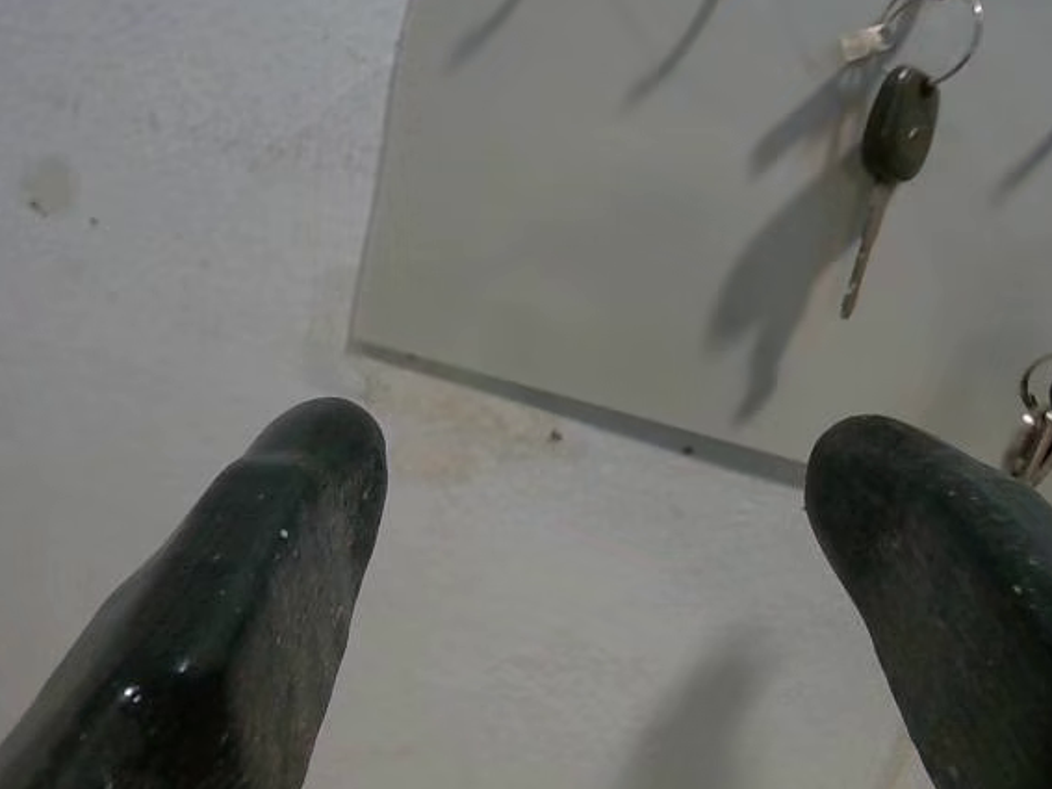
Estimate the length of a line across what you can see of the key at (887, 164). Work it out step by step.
Real size ≈ 7.8 cm
Edges: (840, 307), (919, 71)
Apparent size = sqrt((919 - 840)^2 + (307 - 71)^2) = 249 px
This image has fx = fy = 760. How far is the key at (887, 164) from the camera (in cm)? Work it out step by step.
Depth = focal length * real size / apparent size = 760 * 7.8 / 249 = 23.8 cm
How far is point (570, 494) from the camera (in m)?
0.309
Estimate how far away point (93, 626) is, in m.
0.062
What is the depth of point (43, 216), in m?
0.316
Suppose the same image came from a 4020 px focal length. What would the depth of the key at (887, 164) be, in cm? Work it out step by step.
Depth = focal length * real size / apparent size = 4020 * 7.8 / 249 = 125.9 cm
